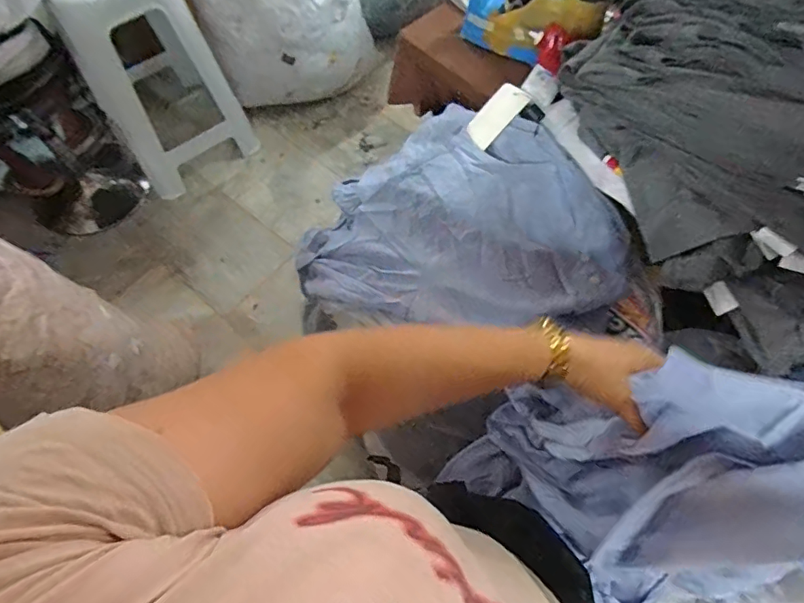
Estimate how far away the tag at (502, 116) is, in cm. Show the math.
Edge pixels: (521, 89), (473, 141)
Physical size ~ 9.2 cm
Apparent size = sqrt((521 - 473)**2 + (141 - 89)**2) = 71 px
Focal length ~ 500 px
Distance from the camera = focal length * physical size / apparent size = 500 * 9.2 / 71 = 64.8 cm
